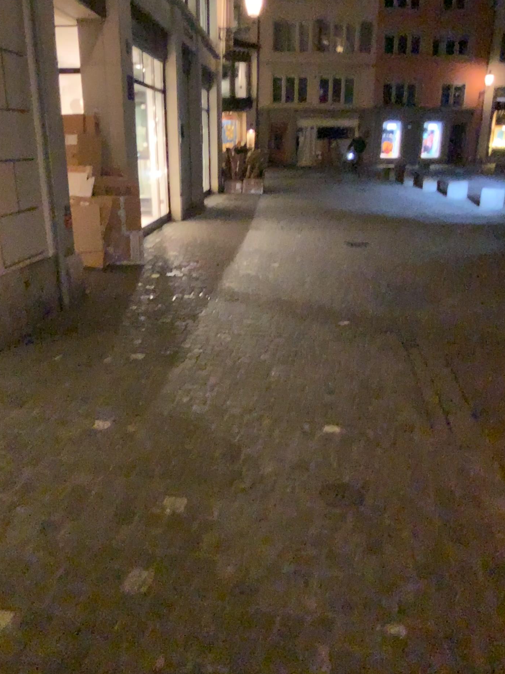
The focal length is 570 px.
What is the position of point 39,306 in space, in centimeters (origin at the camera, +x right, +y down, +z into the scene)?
(-167, -24, 448)

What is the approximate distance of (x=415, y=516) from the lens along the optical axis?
7.46ft

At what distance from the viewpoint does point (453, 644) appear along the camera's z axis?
5.54 ft

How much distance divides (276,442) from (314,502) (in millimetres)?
521

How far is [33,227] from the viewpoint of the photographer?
4346 millimetres

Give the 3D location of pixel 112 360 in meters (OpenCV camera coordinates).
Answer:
(-0.93, 0.16, 3.84)

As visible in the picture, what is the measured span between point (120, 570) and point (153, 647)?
340mm

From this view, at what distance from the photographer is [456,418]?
3155mm

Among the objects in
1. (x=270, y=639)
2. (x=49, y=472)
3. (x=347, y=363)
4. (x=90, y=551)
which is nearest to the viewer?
(x=270, y=639)

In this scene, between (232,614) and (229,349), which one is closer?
(232,614)

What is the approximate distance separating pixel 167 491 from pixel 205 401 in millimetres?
925

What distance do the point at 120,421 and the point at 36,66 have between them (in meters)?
2.86

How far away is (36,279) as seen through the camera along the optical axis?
14.5 ft

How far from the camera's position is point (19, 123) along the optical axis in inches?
161

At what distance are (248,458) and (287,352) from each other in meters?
1.50

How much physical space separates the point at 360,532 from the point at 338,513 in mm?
136

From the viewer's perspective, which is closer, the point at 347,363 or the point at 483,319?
the point at 347,363

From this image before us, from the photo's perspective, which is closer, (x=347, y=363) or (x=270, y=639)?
(x=270, y=639)

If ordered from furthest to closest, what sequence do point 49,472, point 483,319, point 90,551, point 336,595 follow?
point 483,319, point 49,472, point 90,551, point 336,595

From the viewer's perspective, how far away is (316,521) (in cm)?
222

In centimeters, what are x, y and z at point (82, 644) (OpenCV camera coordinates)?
(-49, 88, 165)

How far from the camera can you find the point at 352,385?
356 cm

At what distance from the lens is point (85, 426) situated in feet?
9.60
